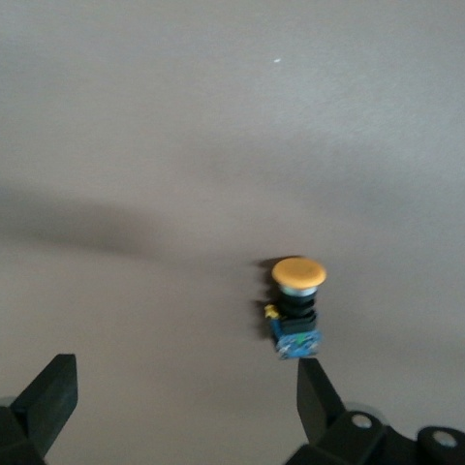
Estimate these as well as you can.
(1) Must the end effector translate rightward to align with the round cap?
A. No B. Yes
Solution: B
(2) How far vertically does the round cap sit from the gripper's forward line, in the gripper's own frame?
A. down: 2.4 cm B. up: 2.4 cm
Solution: B
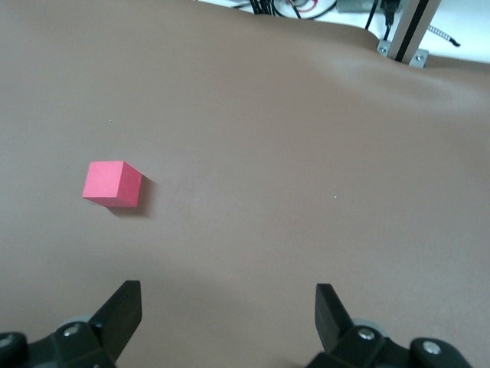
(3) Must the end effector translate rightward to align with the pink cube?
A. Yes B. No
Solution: B
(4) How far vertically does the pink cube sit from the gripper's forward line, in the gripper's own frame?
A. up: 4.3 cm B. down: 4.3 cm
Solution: A
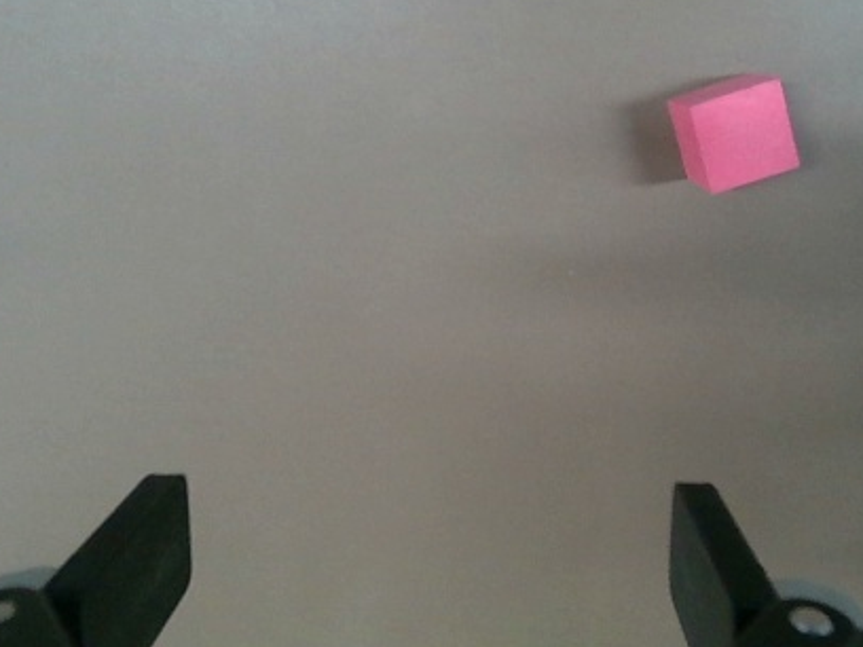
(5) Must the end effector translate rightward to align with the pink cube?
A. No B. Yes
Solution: B
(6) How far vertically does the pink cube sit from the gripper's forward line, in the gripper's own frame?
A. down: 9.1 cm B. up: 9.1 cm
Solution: B
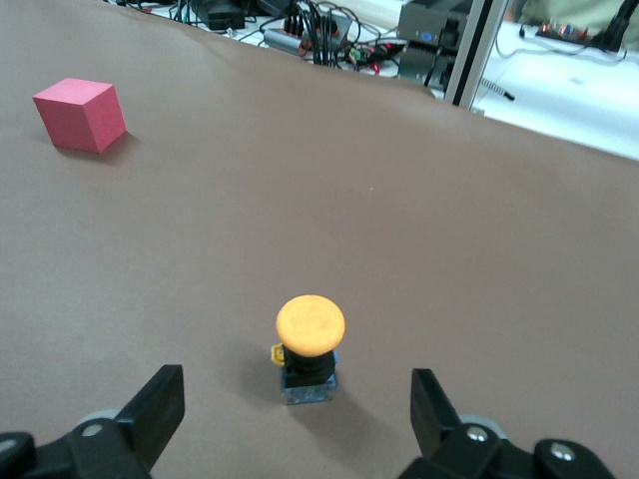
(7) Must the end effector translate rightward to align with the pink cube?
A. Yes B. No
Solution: B
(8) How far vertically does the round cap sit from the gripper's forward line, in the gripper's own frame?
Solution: Up: 1.3 cm.
